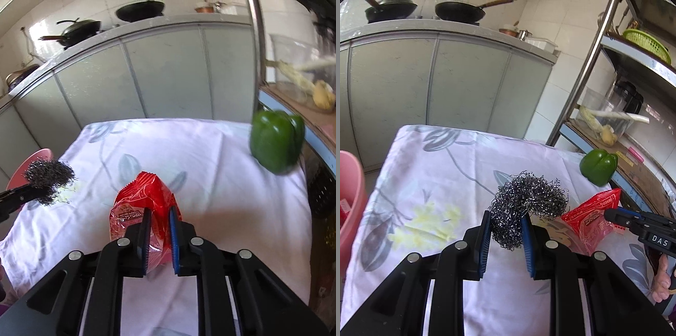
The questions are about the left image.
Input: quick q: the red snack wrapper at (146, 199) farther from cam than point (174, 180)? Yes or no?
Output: No.
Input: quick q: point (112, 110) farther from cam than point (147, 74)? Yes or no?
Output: Yes.
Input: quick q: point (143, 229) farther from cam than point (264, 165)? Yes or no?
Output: No.
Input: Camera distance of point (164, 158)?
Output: 26.5 centimetres.
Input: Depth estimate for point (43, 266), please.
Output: 15.2 centimetres.
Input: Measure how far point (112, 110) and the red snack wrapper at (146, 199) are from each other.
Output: 82.4 centimetres.
